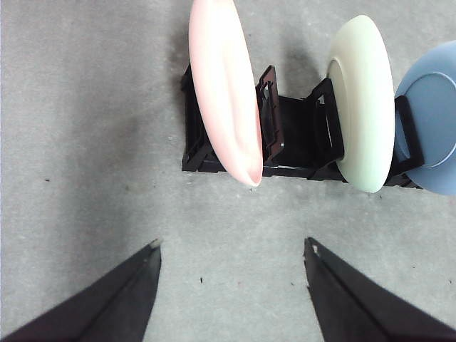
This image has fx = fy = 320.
left/right distance from the fingertips to the blue plate @ column 428, row 85
Answer: From here, 24.4 centimetres right.
Tell me the sideways distance I'd have to cover to line up with the pink plate @ column 222, row 74.
Answer: 0.9 centimetres left to line up with the pink plate @ column 222, row 74.
For alignment with the pink plate @ column 222, row 74, how much vertical motion in the tool frame does the gripper need?
Answer: Just 5.4 centimetres up.
What is the remaining forward travel for the fingers to reach the pink plate @ column 222, row 74?
Answer: 14.6 centimetres forward.
fingertips to the blue plate @ column 428, row 85, forward component along the approach axis only?
Answer: Approximately 31.6 centimetres.
